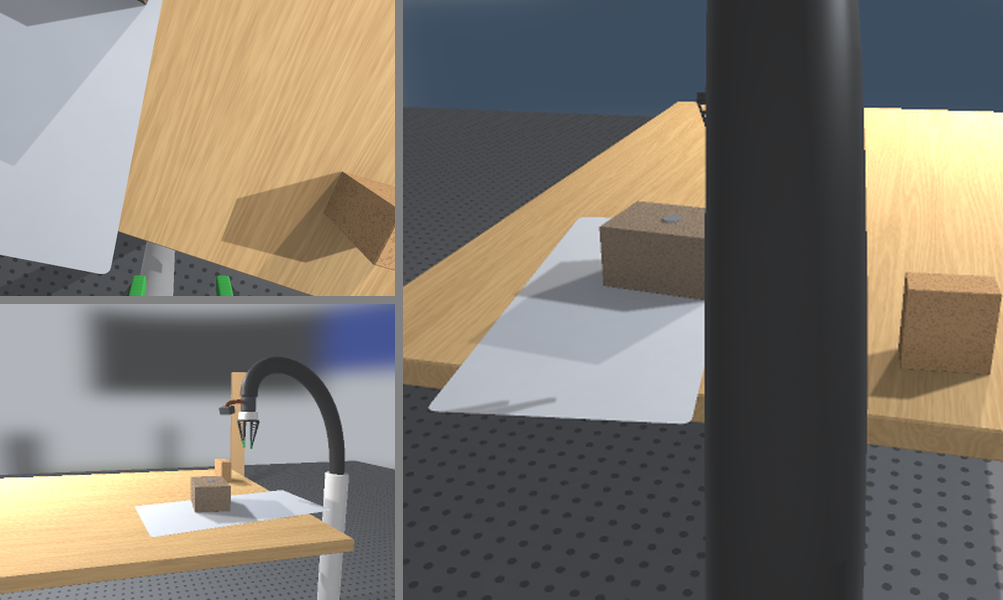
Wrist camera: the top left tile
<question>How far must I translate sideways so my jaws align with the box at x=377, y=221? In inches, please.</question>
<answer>right: 5.4 inches</answer>
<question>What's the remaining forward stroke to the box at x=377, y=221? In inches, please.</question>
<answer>3.3 inches</answer>
